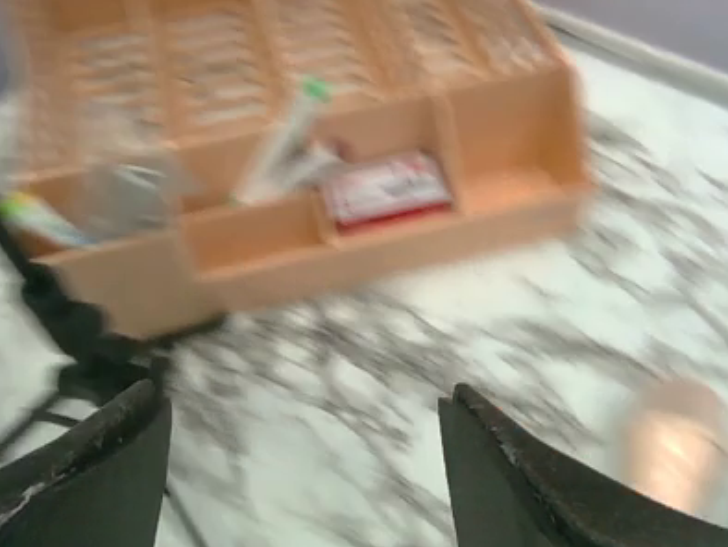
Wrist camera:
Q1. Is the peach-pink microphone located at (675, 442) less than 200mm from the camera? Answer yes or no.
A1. No.

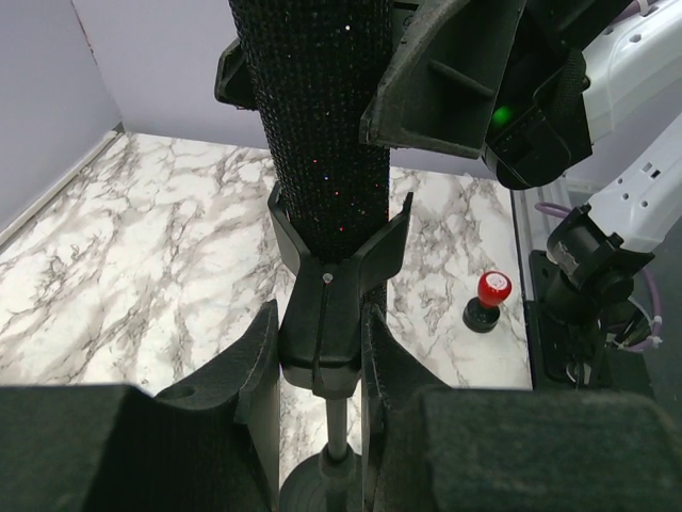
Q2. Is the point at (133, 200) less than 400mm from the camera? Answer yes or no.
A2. No.

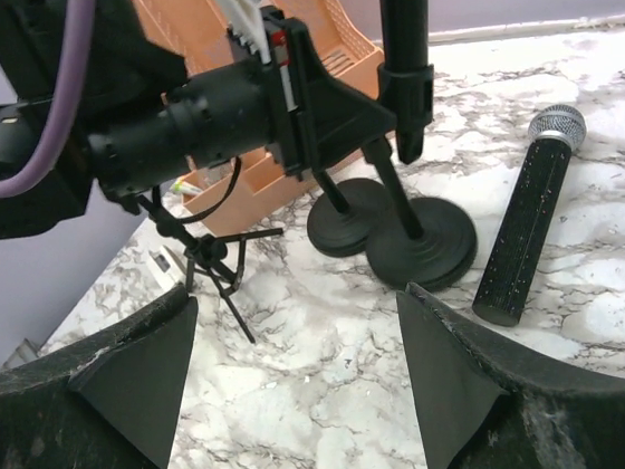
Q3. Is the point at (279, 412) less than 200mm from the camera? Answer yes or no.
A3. No.

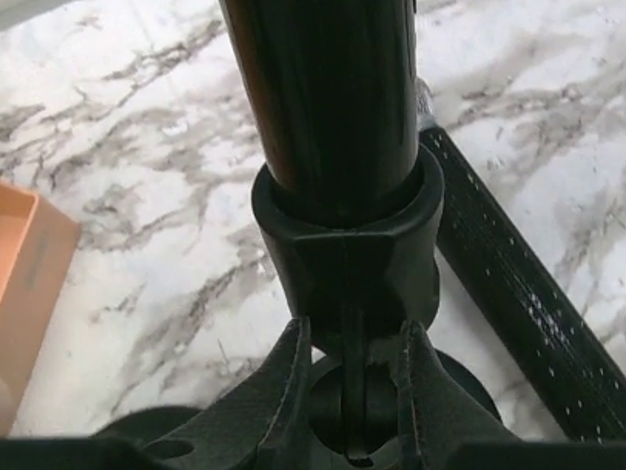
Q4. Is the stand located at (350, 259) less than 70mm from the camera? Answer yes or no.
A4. No.

